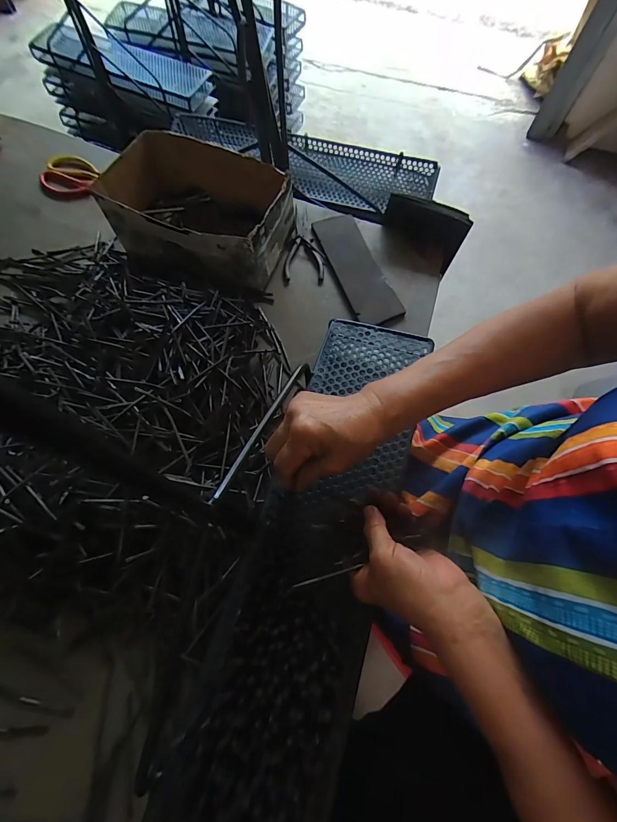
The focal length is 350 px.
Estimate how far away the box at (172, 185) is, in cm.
59.8
